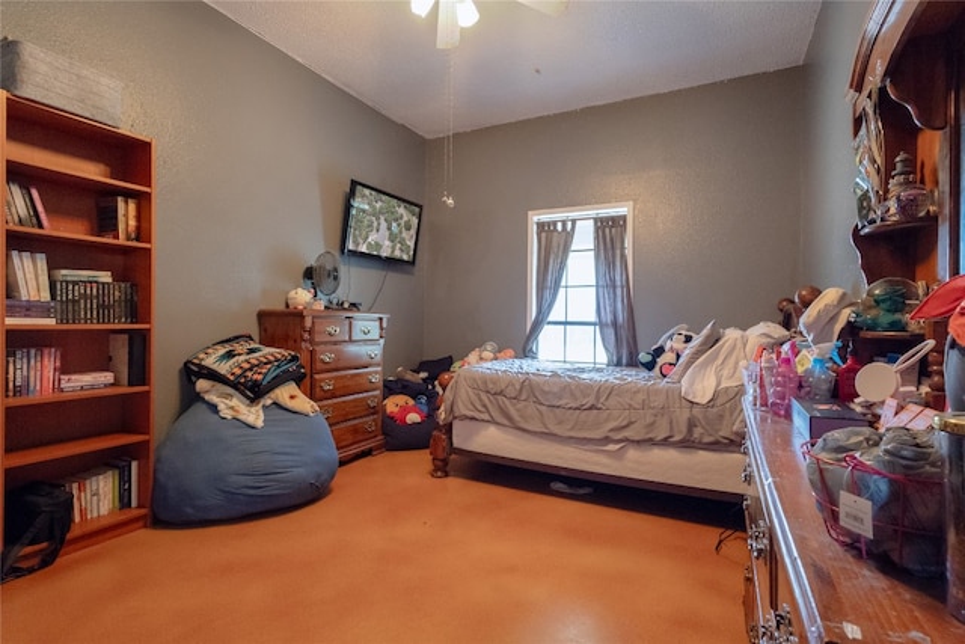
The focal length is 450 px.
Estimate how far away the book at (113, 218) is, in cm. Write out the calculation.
Edge pixels: (111, 195), (111, 238)
Physical span ~ 21.5 cm
Apparent span = 238 - 195 = 43 px
Depth = focal length * physical span / apparent span = 450 * 21.5 / 43 = 225.0 cm
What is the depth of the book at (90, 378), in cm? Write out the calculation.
Edge pixels: (60, 376), (114, 377)
Physical span ~ 26.0 cm
Apparent span = sqrt((114 - 60)**2 + (377 - 376)**2) = 54 px
Depth = focal length * physical span / apparent span = 450 * 26.0 / 54 = 216.7 cm
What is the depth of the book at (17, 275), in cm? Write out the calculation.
Edge pixels: (11, 250), (19, 300)
Physical span ~ 21.5 cm
Apparent span = sqrt((19 - 11)**2 + (300 - 250)**2) = 51 px
Depth = focal length * physical span / apparent span = 450 * 21.5 / 51 = 189.7 cm
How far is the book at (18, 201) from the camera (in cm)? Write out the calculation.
Edge pixels: (13, 181), (21, 225)
Physical span ~ 19.4 cm
Apparent span = sqrt((21 - 13)**2 + (225 - 181)**2) = 45 px
Depth = focal length * physical span / apparent span = 450 * 19.4 / 45 = 194.0 cm
